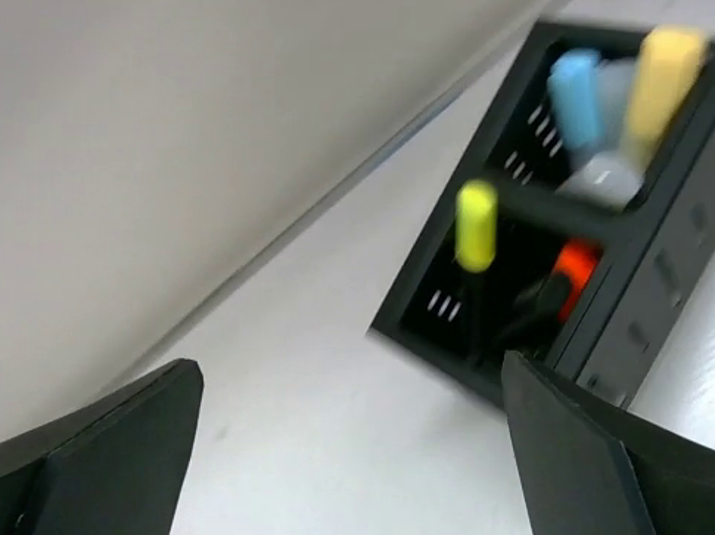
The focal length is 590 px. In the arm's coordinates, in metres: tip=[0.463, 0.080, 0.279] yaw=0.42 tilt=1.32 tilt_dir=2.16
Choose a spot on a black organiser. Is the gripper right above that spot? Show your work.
Black organiser: at (655, 245)
Spot straight below the gripper: (599, 460)
Gap right in the picture: about 0.064 m
Gap up in the picture: about 0.071 m
Picture right, in the arm's axes = (cos(yaw), sin(yaw)) = (cos(0.42), sin(0.42)) = (0.913, 0.408)
Picture up, in the arm's axes = (-sin(yaw), cos(yaw)) = (-0.408, 0.913)
Move = gap right * picture right + gap up * picture up = 0.064 * (0.913, 0.408) + 0.071 * (-0.408, 0.913) = (0.029, 0.091) m
Target = tip + move = (0.463, 0.080) + (0.029, 0.091) = (0.492, 0.171) m
Length of the move = sqrt(0.029^2 + 0.091^2) = 0.096 m
Lined up (within 0.02 m)? 0.096 >= 0.02, so no
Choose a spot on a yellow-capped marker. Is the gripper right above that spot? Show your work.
Yellow-capped marker: at (478, 201)
Spot straight below the gripper: (599, 460)
Gap right in the picture: about -0.006 m
Gap up in the picture: about 0.108 m
Picture right, in the arm's axes = (cos(yaw), sin(yaw)) = (cos(0.42), sin(0.42)) = (0.913, 0.408)
Picture up, in the arm's axes = (-sin(yaw), cos(yaw)) = (-0.408, 0.913)
Move = gap right * picture right + gap up * picture up = -0.006 * (0.913, 0.408) + 0.108 * (-0.408, 0.913) = (-0.050, 0.096) m
Target = tip + move = (0.463, 0.080) + (-0.050, 0.096) = (0.413, 0.176) m
Length of the move = sqrt((-0.050)^2 + 0.096^2) = 0.108 m
Lined up (within 0.02 m)? 0.108 >= 0.02, so no
